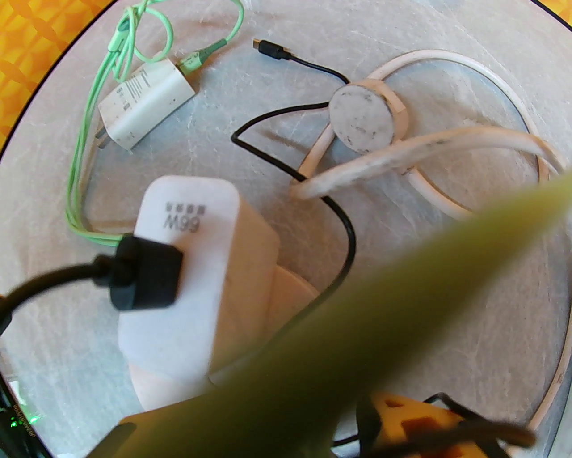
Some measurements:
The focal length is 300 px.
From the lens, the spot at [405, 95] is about 15 cm away.
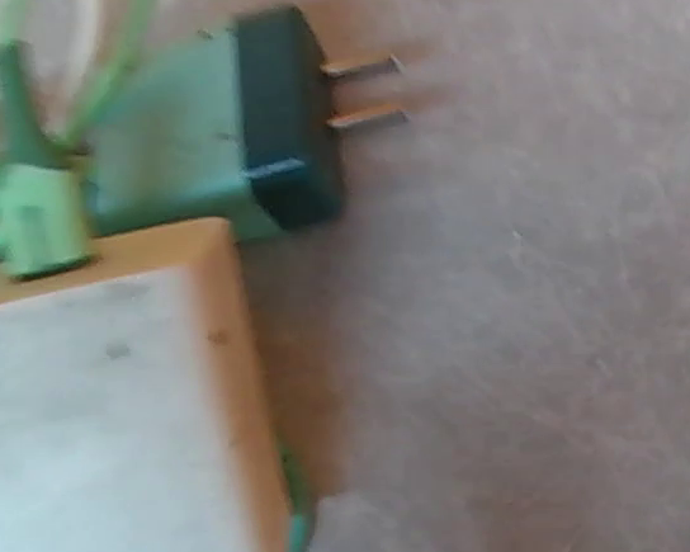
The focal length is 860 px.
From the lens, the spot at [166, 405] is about 11 cm away.
